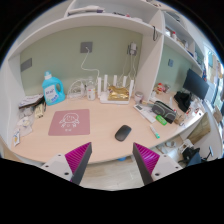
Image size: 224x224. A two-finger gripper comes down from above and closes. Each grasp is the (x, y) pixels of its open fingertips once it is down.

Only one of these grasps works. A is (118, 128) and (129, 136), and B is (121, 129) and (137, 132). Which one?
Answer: A

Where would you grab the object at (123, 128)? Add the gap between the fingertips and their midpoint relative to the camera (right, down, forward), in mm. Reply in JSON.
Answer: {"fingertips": [[116, 129], [129, 137]], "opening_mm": 79, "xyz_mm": [58, 117, 457]}

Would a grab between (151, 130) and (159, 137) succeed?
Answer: No

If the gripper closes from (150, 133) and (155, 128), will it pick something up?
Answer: Yes

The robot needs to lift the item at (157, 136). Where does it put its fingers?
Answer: [[151, 135], [158, 132]]

